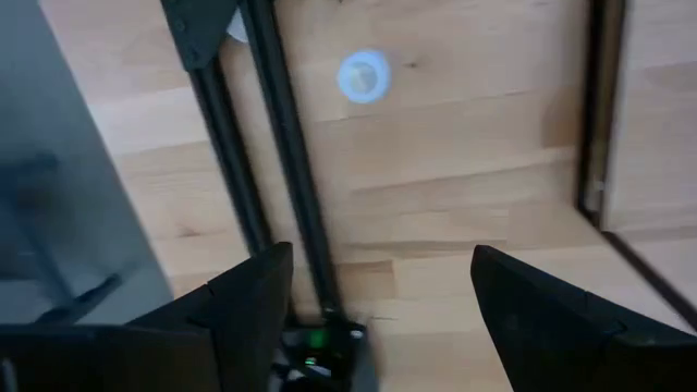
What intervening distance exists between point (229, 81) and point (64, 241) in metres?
1.624

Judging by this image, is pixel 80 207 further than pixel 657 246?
Yes

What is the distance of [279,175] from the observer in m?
0.319

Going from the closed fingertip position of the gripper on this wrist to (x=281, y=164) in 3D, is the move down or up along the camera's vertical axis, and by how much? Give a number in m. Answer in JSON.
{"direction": "up", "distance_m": 0.048}

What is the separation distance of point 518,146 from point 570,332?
0.800 feet

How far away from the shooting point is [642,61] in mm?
202

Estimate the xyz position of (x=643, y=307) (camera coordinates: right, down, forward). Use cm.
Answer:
(26.9, 10.0, 32.2)

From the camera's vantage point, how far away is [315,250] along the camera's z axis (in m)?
0.336

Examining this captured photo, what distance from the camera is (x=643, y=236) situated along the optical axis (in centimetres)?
29.3

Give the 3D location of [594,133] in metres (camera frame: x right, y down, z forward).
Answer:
(0.179, -0.049, 0.258)

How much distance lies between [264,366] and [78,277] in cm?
188.9

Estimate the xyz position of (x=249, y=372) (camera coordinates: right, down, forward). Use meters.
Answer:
(-0.021, 0.036, 0.072)

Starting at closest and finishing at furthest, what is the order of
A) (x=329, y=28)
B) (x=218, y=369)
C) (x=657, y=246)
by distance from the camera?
(x=218, y=369) < (x=329, y=28) < (x=657, y=246)

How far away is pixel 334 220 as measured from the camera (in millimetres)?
336

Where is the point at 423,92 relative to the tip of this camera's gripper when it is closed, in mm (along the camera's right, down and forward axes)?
(45, -102, 163)

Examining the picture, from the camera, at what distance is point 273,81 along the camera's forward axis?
0.885 ft

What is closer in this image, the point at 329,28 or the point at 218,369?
the point at 218,369

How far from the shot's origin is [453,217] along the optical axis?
314 millimetres

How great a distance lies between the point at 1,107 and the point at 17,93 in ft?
0.328

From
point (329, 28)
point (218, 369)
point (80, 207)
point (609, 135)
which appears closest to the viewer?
point (218, 369)

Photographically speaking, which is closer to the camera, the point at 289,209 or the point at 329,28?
the point at 329,28

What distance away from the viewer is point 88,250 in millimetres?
1457

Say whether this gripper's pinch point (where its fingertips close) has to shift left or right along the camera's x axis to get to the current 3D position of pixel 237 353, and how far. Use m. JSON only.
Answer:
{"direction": "left", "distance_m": 0.031}

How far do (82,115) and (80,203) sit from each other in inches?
14.11

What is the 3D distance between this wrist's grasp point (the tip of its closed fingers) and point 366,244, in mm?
233

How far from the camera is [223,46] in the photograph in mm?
275

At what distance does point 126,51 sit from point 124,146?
0.088 m
